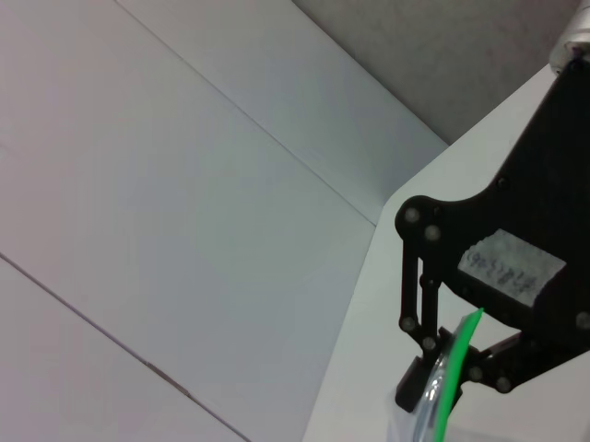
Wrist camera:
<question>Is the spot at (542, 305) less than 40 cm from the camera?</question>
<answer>Yes</answer>
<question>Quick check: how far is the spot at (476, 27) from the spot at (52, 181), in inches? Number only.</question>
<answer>28.2</answer>
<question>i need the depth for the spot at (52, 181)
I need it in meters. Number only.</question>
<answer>0.563</answer>
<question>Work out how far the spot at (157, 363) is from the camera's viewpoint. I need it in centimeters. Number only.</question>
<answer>53.5</answer>
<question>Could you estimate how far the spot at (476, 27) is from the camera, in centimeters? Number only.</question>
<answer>93.4</answer>
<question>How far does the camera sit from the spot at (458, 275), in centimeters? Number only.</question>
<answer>20.6</answer>
